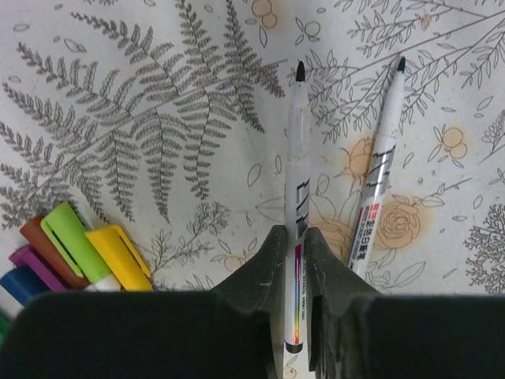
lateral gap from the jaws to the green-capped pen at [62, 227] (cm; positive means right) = -11.2
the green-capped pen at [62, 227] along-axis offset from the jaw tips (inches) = 0.3
